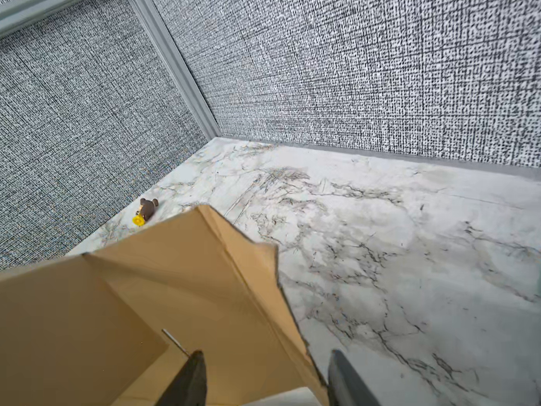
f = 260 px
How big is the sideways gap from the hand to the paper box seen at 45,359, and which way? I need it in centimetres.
7.8 centimetres to the left.

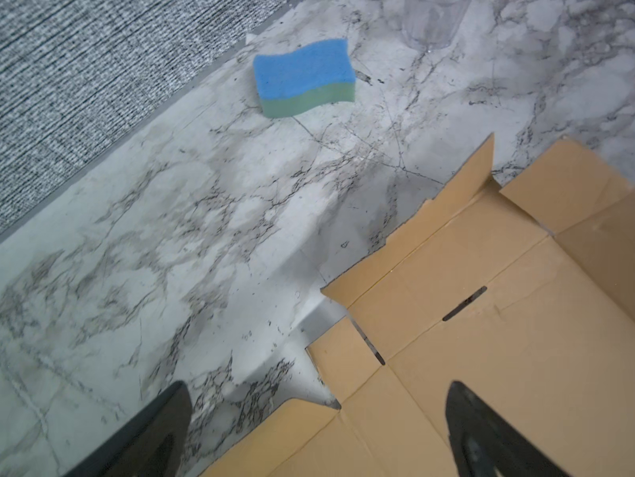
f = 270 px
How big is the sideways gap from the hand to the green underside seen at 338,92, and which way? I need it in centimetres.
3.2 centimetres to the right.

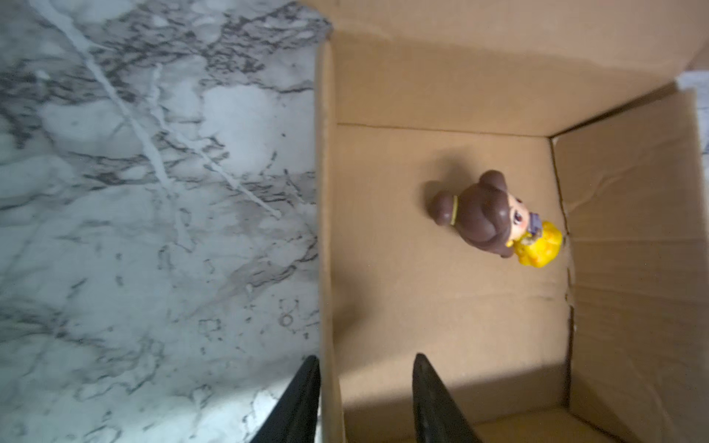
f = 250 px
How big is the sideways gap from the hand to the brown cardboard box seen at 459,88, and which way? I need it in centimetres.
3.8 centimetres to the right.

